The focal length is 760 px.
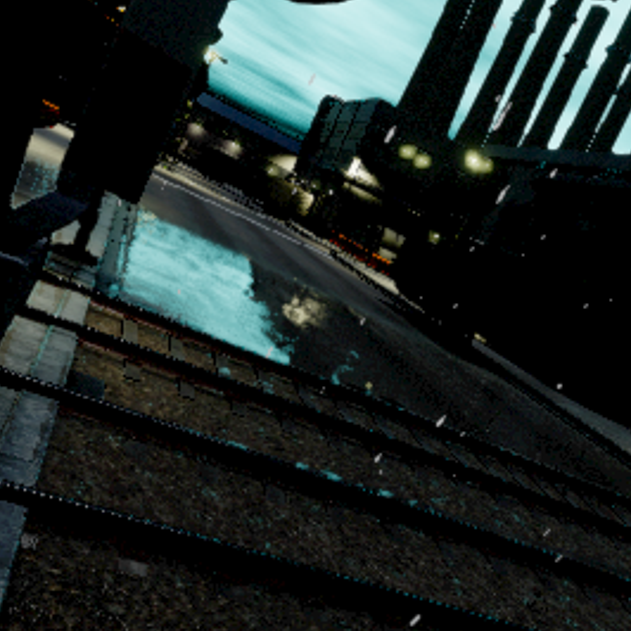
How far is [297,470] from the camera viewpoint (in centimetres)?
745

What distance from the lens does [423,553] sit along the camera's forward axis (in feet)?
23.9

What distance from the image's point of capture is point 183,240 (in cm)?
2559

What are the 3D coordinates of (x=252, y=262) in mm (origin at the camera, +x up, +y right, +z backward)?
(1699, -2145, -28844)

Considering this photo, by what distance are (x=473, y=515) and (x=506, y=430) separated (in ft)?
27.3

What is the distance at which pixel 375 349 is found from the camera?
21006mm

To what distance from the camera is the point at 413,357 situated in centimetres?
2320

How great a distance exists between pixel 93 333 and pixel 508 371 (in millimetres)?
23146

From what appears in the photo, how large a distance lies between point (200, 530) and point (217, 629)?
1285 mm

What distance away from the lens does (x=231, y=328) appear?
49.3 feet

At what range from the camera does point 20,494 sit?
16.0 feet

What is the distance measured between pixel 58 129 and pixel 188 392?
43.8 m

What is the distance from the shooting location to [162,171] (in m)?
64.7

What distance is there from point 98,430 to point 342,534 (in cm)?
238

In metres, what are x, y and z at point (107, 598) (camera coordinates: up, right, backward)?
(-1.71, -1.23, -4.49)

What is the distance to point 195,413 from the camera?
8872 millimetres

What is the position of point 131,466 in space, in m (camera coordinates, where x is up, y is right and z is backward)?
(-1.31, -1.52, -6.49)
